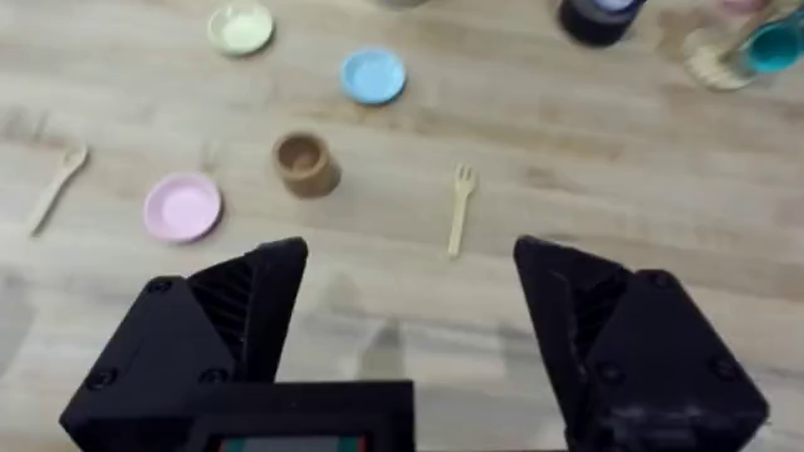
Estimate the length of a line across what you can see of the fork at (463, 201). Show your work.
Actual span ≈ 10.7 cm
Edge pixels: (458, 253), (467, 164)
Apparent span = √((467 − 458)² + (253 − 164)²) = 89 px
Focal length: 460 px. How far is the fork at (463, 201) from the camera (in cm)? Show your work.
Depth = focal length × actual span ÷ apparent span = 460 × 10.7 ÷ 89 = 55.3 cm
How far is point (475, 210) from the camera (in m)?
0.525
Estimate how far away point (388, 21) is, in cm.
60.8
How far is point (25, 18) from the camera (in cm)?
57.4
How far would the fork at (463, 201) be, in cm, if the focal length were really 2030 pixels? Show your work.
Depth = focal length × actual span ÷ apparent span = 2030 × 10.7 ÷ 89 = 244.1 cm
